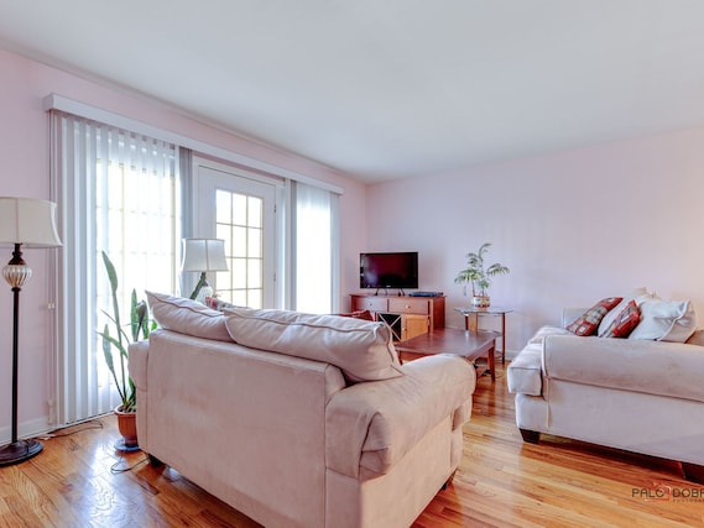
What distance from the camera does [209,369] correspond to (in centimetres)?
154

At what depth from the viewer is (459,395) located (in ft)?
5.16

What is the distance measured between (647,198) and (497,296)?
173 centimetres

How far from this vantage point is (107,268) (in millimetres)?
2322

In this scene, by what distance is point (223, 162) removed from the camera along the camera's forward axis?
345 centimetres

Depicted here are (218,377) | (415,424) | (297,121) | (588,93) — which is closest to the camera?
(415,424)

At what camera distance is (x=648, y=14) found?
6.02 ft

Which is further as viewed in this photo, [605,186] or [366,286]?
[366,286]

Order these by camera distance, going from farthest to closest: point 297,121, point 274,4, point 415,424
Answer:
point 297,121
point 274,4
point 415,424

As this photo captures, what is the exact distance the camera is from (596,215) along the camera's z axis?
379 cm

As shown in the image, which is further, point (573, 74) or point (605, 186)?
point (605, 186)

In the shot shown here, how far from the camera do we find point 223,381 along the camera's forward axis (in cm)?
148

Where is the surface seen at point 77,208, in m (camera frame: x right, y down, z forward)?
(-1.81, -0.37, 2.43)

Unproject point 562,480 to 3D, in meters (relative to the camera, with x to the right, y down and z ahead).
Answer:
(1.04, 1.07, 1.80)

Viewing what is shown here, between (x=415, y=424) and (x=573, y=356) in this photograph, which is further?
(x=573, y=356)

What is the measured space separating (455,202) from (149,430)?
3.97 m

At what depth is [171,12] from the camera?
186 cm

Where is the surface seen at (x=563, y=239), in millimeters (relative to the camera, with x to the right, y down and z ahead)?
(2288, -267, 3950)

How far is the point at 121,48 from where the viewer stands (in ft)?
7.10

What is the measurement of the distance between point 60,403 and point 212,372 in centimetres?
159

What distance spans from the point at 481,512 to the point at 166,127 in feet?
10.7

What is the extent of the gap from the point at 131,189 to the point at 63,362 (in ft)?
4.12

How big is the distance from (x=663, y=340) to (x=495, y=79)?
6.08ft
